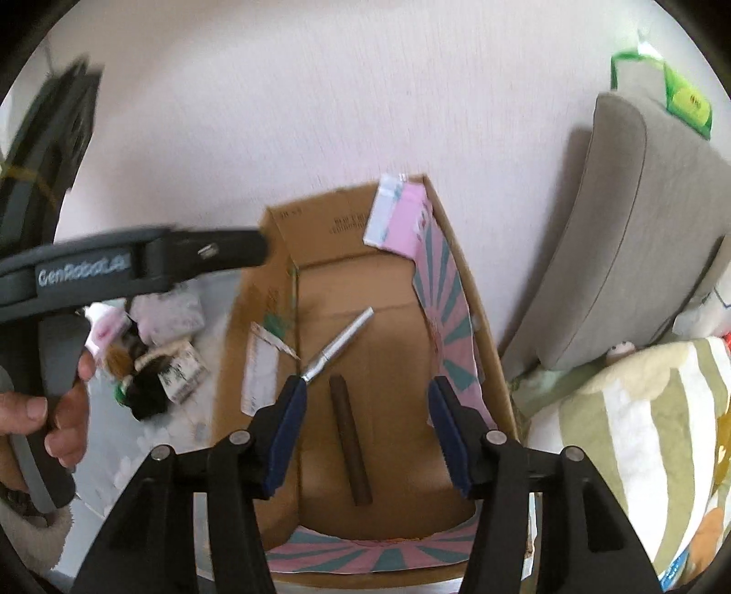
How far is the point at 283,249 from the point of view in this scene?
0.979 ft

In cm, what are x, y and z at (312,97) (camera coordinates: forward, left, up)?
(20.6, 4.8, 19.4)

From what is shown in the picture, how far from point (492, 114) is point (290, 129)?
20.3cm

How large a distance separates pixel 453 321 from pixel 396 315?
93 mm

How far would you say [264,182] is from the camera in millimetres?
277

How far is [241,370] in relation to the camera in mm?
179

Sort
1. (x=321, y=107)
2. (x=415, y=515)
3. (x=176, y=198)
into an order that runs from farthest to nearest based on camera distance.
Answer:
(x=176, y=198), (x=321, y=107), (x=415, y=515)

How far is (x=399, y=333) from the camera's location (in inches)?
10.56

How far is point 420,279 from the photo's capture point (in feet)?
0.910

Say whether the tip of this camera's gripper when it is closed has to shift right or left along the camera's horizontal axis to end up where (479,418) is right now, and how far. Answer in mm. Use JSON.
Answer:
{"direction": "right", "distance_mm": 37}

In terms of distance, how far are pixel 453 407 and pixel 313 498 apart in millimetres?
170

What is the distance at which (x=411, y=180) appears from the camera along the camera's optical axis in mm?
254

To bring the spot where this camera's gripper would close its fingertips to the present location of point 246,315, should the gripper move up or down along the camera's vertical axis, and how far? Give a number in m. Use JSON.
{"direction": "up", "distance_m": 0.029}

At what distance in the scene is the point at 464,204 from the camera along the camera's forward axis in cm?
31.0

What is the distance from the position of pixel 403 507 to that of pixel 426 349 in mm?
142

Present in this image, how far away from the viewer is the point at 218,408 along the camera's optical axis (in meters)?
0.144

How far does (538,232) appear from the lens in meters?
0.336

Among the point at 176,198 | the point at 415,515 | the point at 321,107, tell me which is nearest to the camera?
the point at 415,515

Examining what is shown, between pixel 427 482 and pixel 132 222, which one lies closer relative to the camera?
pixel 427 482

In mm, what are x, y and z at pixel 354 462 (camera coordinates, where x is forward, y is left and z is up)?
(196, 7, -122)

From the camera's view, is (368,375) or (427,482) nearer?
(427,482)

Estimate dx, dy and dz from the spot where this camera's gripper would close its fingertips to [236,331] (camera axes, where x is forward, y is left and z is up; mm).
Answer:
(56, 92, 18)

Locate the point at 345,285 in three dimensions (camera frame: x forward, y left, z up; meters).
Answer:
(0.314, 0.021, 0.024)

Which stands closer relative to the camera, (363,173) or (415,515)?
(415,515)

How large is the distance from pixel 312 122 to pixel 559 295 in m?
0.388

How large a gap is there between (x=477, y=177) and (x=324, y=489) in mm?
345

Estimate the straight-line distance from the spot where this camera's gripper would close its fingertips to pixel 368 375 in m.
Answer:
0.121
